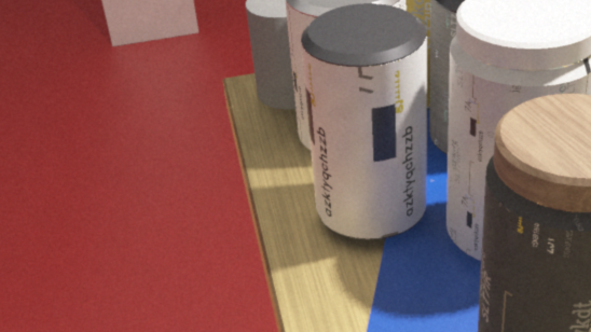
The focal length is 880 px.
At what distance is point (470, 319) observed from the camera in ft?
1.49

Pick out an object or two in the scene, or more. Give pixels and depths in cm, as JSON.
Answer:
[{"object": "jar", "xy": [564, 264], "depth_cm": 32.0}, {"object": "can", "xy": [367, 119], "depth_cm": 45.8}]

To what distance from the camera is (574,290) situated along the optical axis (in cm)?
32.7

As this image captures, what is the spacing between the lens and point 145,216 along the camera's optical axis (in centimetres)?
167.3

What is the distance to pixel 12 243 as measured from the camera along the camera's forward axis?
164.1 cm

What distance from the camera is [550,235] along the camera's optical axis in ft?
1.03

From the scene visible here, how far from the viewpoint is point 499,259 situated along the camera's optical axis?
1.118 feet

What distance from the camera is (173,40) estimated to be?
88.99 inches

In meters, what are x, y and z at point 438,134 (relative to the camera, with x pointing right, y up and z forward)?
(0.092, 0.020, 0.567)

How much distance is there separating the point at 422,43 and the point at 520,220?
15.7 cm

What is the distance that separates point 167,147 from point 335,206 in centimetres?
139.1

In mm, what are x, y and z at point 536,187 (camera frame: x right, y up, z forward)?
(85, -7, 311)

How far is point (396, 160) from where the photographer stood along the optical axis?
18.77 inches
